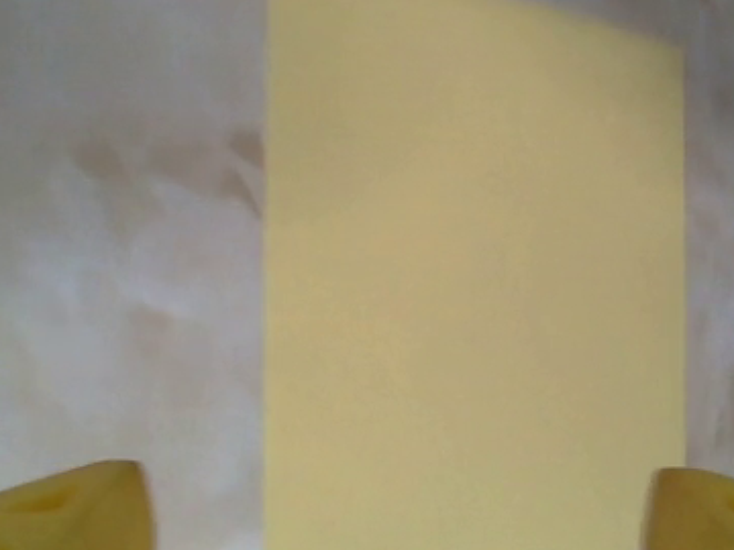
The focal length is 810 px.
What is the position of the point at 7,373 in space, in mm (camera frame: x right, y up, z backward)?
(-72, -20, -164)

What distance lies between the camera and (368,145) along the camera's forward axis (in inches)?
8.58

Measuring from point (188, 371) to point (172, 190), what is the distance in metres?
0.042

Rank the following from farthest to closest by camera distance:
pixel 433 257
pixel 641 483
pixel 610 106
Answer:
pixel 641 483 → pixel 610 106 → pixel 433 257

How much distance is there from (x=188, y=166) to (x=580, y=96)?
0.151 metres

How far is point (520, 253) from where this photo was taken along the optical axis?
10.19 inches

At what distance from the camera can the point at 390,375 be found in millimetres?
227

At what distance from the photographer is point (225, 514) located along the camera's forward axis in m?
0.197

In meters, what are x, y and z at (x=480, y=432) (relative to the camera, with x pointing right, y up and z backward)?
(0.035, -0.048, -0.250)

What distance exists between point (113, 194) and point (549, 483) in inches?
6.88

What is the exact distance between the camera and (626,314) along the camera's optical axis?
11.69 inches

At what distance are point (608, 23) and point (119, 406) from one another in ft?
0.704

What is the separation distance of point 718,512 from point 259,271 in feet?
0.450

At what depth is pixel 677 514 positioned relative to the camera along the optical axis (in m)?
0.087

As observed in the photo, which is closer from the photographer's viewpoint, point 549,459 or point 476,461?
point 476,461

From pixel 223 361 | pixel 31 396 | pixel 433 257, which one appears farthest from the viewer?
pixel 433 257

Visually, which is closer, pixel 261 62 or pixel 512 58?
pixel 261 62

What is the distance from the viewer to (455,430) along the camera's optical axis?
0.244 m

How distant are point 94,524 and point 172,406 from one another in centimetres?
10.6

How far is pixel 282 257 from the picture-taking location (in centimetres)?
20.3

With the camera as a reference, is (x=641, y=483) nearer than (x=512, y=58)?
No

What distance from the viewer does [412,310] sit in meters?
0.231

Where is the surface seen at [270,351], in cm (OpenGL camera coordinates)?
(-2.4, -1.9, -20.2)
